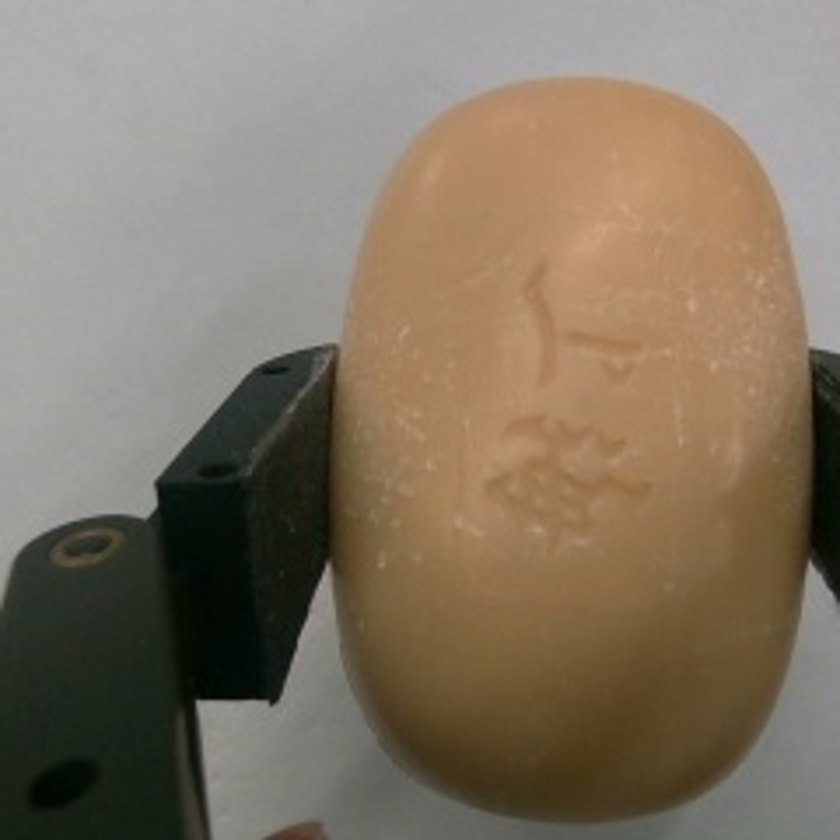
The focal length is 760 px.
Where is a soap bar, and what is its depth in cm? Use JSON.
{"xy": [572, 446], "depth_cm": 8.2}
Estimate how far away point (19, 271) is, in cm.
16.6
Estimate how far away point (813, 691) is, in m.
0.142
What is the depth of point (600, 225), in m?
0.088
